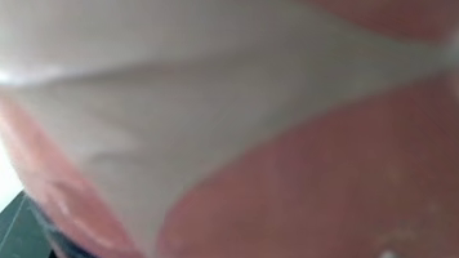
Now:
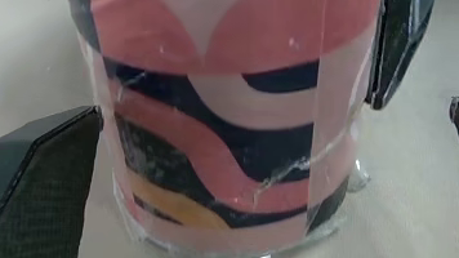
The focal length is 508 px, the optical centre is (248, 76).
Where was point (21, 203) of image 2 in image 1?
on the gripper
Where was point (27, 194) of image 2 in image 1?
on the gripper
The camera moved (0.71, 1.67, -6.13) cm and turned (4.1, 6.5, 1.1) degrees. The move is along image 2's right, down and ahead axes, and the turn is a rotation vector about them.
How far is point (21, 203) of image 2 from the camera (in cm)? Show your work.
Same point in image 1: it moves with the camera, so can't triangulate
Depth ~ 6.7 cm
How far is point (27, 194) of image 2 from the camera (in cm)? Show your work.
Same point in image 1: it moves with the camera, so can't triangulate
Depth ~ 6.9 cm
